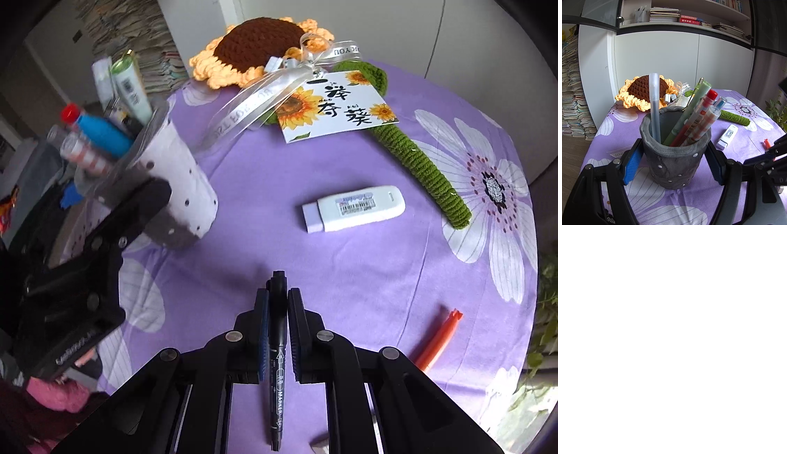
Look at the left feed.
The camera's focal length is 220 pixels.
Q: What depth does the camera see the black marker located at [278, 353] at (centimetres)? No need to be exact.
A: The black marker located at [278, 353] sits about 11 centimetres away.
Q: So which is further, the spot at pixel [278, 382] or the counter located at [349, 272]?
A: Probably the counter located at [349, 272].
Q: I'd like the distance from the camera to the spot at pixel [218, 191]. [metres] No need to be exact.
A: Depth: 0.18 metres.
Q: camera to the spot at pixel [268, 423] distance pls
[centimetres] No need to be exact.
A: The depth is 11 centimetres.
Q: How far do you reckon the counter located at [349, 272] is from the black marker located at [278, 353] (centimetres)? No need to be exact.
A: Around 7 centimetres, point to point.
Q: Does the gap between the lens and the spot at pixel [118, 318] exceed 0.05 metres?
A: Yes.
